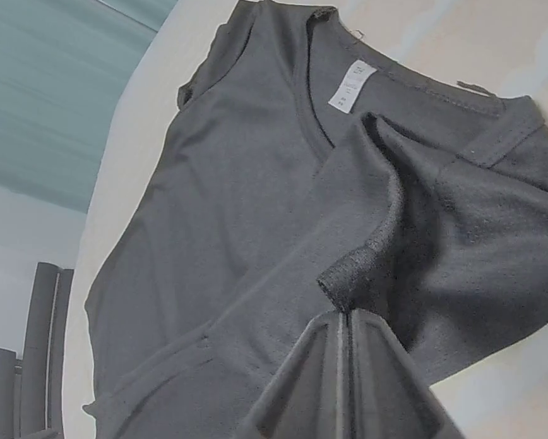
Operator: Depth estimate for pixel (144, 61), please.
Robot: 118.1cm
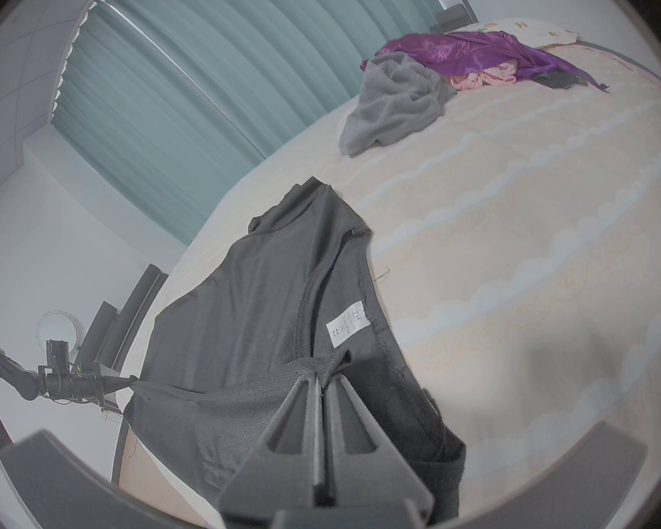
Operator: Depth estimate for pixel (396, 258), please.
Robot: 15.2cm
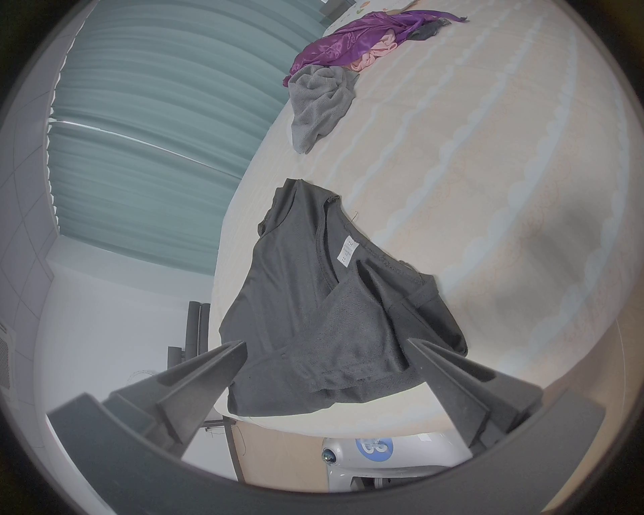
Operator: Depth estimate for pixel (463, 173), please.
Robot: 11.7cm
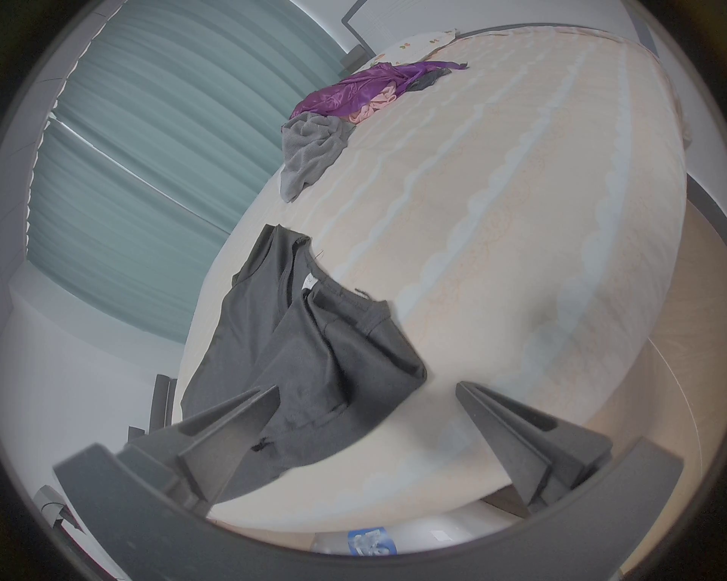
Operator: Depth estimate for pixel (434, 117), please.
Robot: 19.8cm
